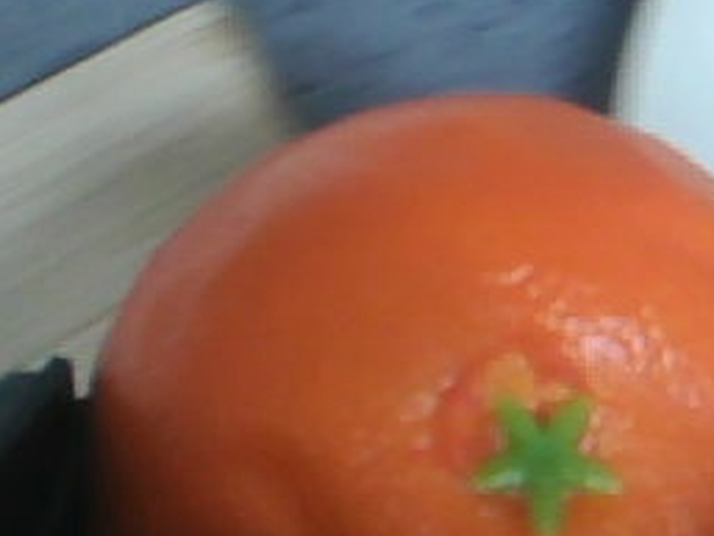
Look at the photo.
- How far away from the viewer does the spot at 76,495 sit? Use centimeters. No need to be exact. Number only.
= 11
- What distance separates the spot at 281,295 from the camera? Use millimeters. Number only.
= 103
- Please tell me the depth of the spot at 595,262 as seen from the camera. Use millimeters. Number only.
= 101
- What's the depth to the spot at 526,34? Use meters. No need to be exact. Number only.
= 0.23
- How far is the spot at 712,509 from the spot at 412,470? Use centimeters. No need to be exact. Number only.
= 2
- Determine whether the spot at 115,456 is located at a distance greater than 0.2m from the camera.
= No
